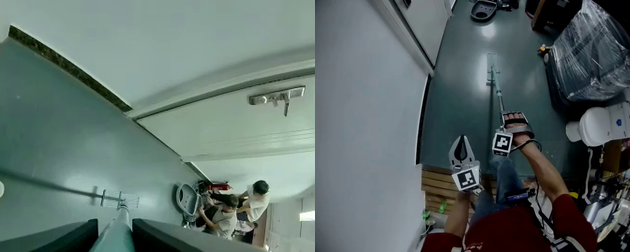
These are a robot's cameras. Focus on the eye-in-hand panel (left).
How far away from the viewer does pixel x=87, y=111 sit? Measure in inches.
Approximately 39.8 inches.

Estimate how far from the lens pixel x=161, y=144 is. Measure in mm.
Approximately 1870 millimetres.

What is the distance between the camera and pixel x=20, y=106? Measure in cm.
Approximately 58.5 centimetres.

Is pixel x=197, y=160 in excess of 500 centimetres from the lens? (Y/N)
N.

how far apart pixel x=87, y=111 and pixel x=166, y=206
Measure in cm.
Approximately 152.8 centimetres.

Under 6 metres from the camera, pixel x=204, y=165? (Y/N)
Y.

